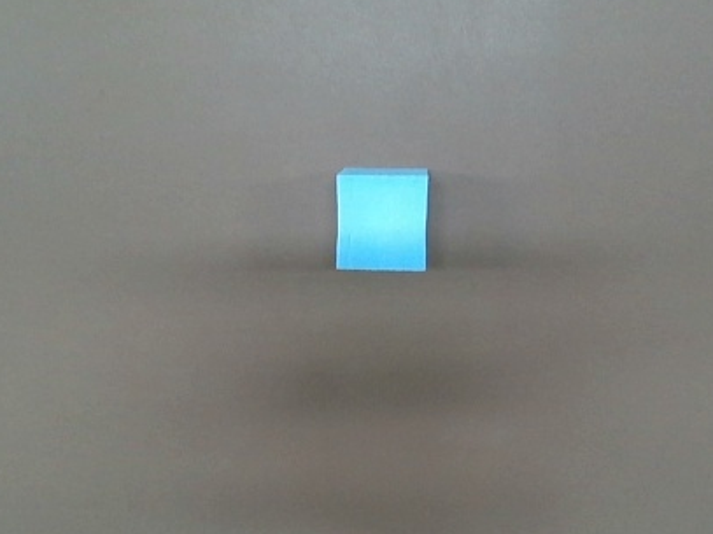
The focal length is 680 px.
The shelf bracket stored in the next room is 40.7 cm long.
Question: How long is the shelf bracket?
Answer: The shelf bracket is 40.7 cm long.

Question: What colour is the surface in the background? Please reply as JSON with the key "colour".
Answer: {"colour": "greyish brown"}

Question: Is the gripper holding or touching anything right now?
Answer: No gripper fingers are visible in the photo, and nothing is seen being held or touched.

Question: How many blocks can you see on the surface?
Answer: Just one

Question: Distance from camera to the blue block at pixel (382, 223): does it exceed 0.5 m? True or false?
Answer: False.

